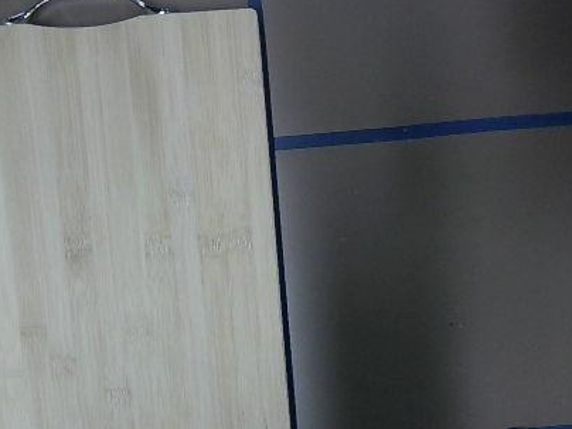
Input: Report the depth value at the spot at pixel x=300, y=415.
1) 26.7 cm
2) 14.4 cm
3) 49.5 cm
Output: 3) 49.5 cm
Input: I'd like to know the distance between the spot at pixel x=292, y=112 and the spot at pixel x=282, y=347.
1) 17.2 cm
2) 11.0 cm
Output: 1) 17.2 cm
Input: is the spot at pixel x=179, y=377 closer than 33 cm to the camera
1) Yes
2) No
Output: 2) No
Input: The spot at pixel x=234, y=57 is how far from the spot at pixel x=40, y=252?
1) 43.2 cm
2) 19.6 cm
3) 29.1 cm
Output: 2) 19.6 cm
Input: How far off is the spot at pixel x=179, y=377 from the spot at pixel x=40, y=374?
1) 10.1 cm
2) 6.5 cm
Output: 1) 10.1 cm
Input: What's the depth of the spot at pixel x=40, y=252 in this frame?
1) 47.7 cm
2) 89.9 cm
3) 169.4 cm
4) 319.3 cm
Output: 1) 47.7 cm
Input: Where along the depth axis is the spot at pixel x=292, y=112, counting from the camera?
1) 74.5 cm
2) 47.4 cm
Output: 2) 47.4 cm
